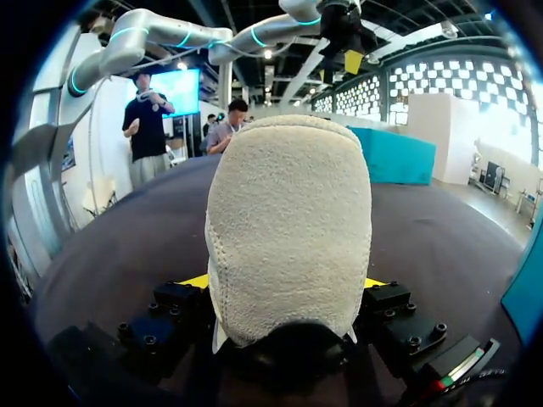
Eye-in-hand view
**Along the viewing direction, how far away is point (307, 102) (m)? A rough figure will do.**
That's 6.24 metres.

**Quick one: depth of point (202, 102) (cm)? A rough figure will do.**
Somewhere near 415 centimetres.

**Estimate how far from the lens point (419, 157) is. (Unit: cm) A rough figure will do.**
It's roughly 40 centimetres from the lens.

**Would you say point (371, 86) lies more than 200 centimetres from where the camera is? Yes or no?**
Yes

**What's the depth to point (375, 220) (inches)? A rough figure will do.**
Roughly 10 inches from the viewpoint.

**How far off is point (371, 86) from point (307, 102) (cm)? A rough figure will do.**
265 centimetres

